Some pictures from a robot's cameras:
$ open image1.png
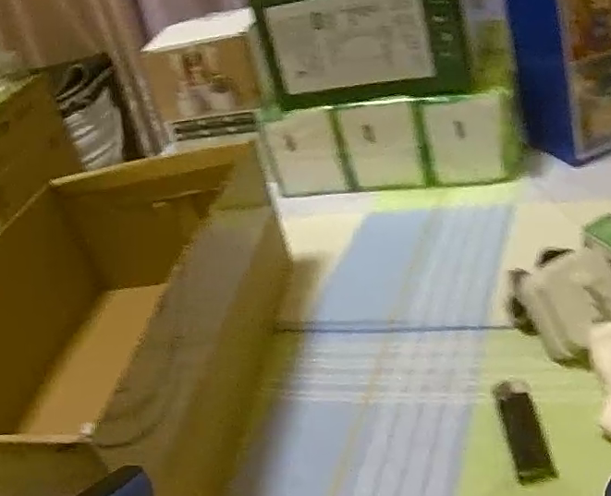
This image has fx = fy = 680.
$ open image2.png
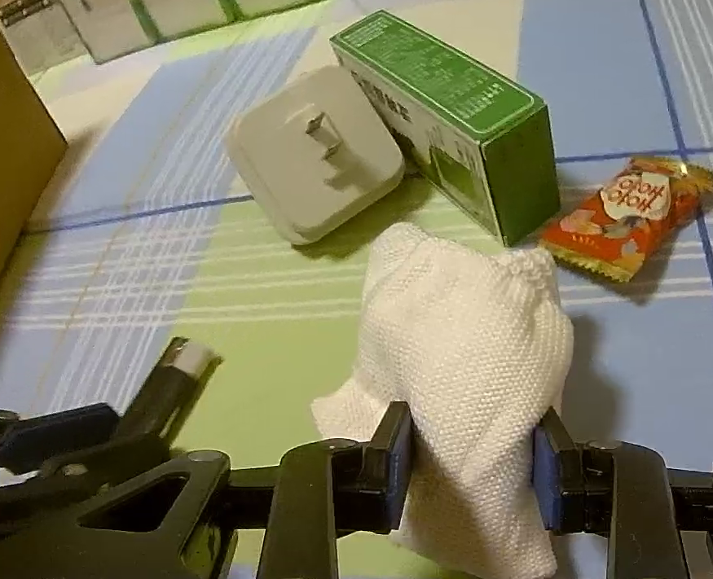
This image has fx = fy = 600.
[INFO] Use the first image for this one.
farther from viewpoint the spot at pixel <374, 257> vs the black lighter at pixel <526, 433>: the spot at pixel <374, 257>
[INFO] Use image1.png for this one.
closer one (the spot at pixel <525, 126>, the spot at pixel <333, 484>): the spot at pixel <333, 484>
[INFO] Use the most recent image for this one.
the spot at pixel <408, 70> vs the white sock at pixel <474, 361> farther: the spot at pixel <408, 70>
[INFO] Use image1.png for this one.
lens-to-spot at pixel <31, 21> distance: 1999 mm
